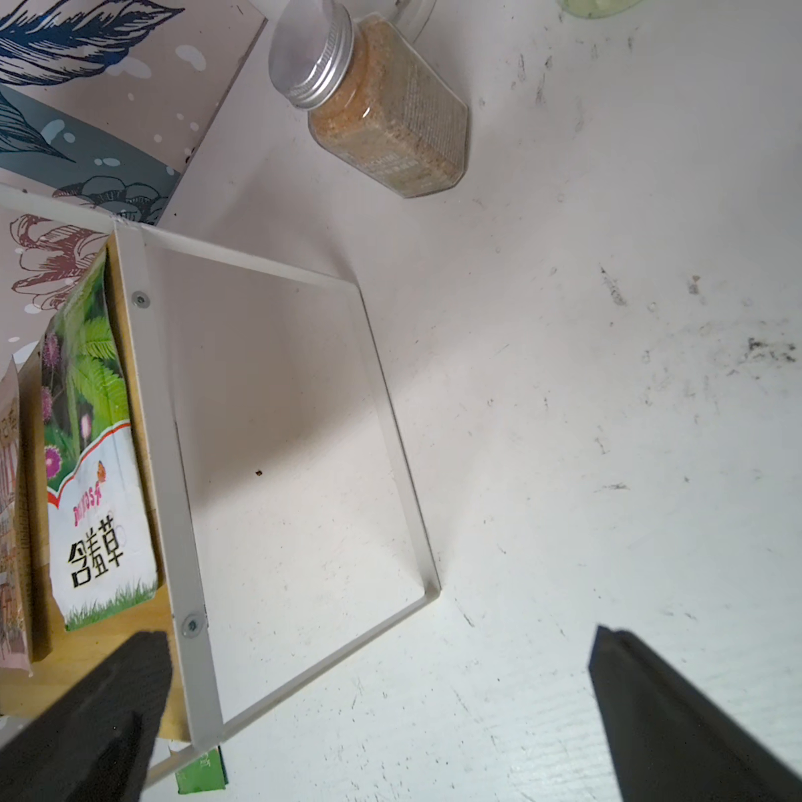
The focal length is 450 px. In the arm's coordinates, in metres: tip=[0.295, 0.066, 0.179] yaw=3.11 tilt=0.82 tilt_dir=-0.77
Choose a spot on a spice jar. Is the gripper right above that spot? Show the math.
Spice jar: at (386, 115)
Where the gripper would land: (591, 520)
Error right in the picture ≈ -0.068 m
Error up in the picture ≈ 0.182 m
Picture right, in the arm's axes = (cos(yaw), sin(yaw)) = (cos(3.11), sin(3.11)) = (-1.000, 0.032)
Picture up, in the arm's axes = (-sin(yaw), cos(yaw)) = (-0.032, -1.000)
Move = error right × picture right + error up × picture up = -0.068 × (-1.000, 0.032) + 0.182 × (-0.032, -1.000) = (0.062, -0.184) m
Goal = tip + move = (0.295, 0.066) + (0.062, -0.184) = (0.357, -0.118) m
Length of the move = √(0.062² + (-0.184)²) = 0.194 m
Lined up (within 0.02 m)? 0.194 ≥ 0.02, so no
